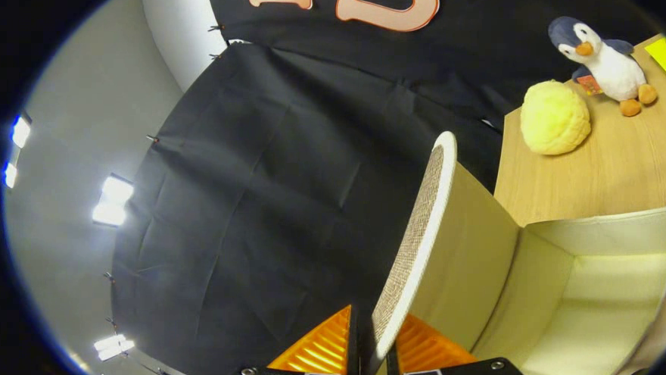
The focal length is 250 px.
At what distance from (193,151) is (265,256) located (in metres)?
0.601

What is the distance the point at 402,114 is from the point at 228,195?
0.755 meters

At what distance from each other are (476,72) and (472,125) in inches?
10.22

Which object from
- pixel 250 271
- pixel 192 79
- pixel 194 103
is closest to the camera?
pixel 250 271

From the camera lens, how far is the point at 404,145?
0.923 meters

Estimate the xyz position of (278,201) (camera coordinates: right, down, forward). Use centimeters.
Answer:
(-20.1, 5.5, 90.3)

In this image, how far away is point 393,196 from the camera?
895 mm

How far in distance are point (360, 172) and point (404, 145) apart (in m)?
0.213

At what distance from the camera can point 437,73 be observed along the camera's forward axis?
76.2 cm

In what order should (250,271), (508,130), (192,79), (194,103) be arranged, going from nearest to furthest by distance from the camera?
(508,130) → (250,271) → (194,103) → (192,79)

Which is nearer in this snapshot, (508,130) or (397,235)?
(508,130)

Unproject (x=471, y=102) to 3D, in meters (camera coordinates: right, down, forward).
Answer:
(0.505, -0.379, 0.779)

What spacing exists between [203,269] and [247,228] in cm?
27.0

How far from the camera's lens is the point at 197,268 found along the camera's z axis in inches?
32.39

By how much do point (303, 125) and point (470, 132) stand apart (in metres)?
0.656

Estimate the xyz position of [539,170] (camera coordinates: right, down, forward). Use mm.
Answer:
(422, -52, 382)

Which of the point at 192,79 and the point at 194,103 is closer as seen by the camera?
the point at 194,103

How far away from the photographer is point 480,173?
2.811 ft

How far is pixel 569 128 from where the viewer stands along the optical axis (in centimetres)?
26.0

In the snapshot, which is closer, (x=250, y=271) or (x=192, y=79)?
(x=250, y=271)

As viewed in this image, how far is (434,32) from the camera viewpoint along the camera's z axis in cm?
56.0

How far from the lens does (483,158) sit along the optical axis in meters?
0.839

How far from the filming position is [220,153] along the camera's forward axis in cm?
95.5
